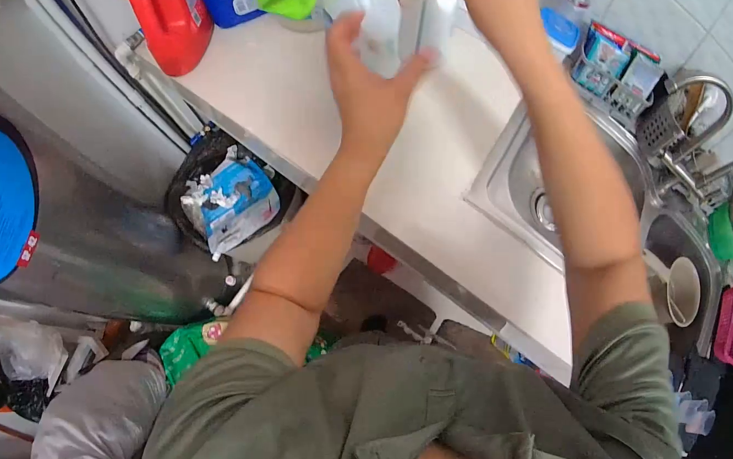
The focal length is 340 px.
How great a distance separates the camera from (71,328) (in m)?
0.886

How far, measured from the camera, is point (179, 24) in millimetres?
486

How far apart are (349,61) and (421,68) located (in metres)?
0.063

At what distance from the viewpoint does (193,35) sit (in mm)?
532

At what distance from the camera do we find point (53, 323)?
0.814m

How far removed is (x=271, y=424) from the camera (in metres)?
0.190

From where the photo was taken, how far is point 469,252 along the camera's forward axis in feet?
1.745

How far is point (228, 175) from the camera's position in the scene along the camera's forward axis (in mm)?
972

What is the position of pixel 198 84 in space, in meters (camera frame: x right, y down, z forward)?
(-0.381, -0.330, 0.653)

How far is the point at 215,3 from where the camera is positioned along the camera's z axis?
54.9cm

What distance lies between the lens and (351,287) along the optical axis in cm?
125.7

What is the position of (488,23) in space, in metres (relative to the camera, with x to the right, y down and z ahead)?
(0.092, -0.144, 0.199)

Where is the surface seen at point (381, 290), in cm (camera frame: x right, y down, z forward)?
(6.0, 23.3, 127.9)

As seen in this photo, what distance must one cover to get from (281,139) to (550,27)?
64.7 cm

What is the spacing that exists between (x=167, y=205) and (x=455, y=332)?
1127 millimetres
